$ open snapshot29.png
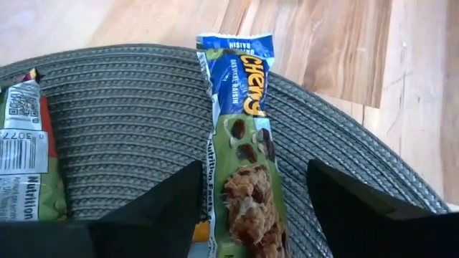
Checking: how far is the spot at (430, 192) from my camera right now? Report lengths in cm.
10.7 cm.
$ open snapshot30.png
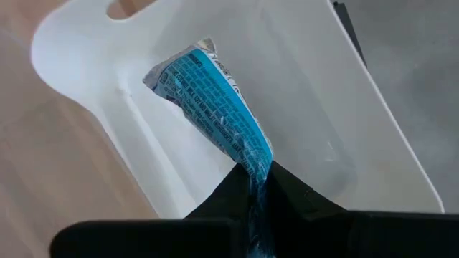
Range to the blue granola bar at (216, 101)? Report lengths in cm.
8.9 cm.
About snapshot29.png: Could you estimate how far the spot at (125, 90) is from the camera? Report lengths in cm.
12.6 cm.
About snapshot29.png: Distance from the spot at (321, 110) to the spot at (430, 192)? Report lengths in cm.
6.2 cm.
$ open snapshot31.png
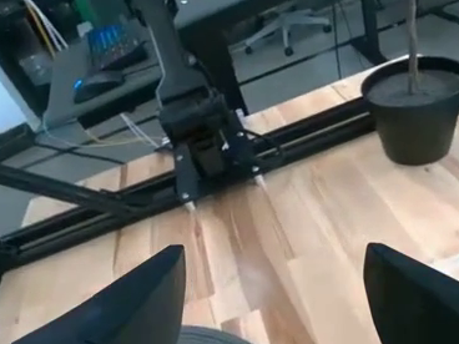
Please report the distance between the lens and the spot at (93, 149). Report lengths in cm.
271.8 cm.
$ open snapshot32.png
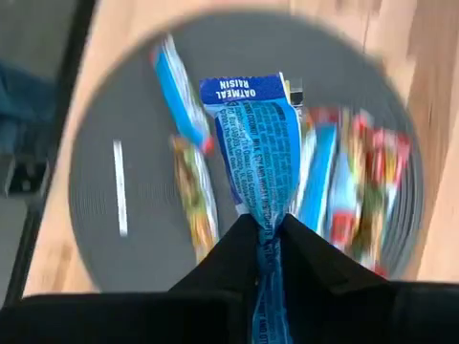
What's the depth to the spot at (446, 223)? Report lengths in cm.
27.3 cm.
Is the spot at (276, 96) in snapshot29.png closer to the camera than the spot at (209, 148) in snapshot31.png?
Yes.
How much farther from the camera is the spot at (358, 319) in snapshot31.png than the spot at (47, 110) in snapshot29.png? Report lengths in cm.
25.0 cm.
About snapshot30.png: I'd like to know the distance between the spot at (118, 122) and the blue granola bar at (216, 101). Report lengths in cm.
13.1 cm.
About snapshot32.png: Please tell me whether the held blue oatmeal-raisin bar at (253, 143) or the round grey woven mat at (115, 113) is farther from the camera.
The round grey woven mat.
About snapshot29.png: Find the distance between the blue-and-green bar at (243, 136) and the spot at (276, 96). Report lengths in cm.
3.8 cm.
